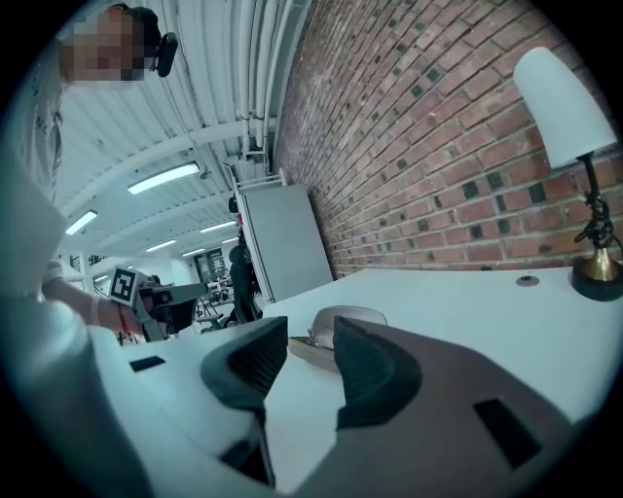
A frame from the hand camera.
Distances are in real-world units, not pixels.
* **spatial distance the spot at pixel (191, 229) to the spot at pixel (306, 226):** 419.8 centimetres
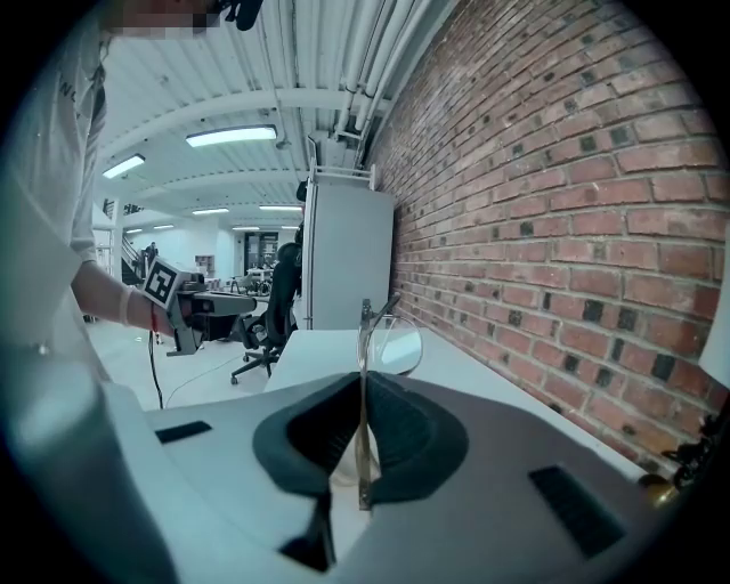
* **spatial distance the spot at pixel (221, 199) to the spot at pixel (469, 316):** 522.9 centimetres
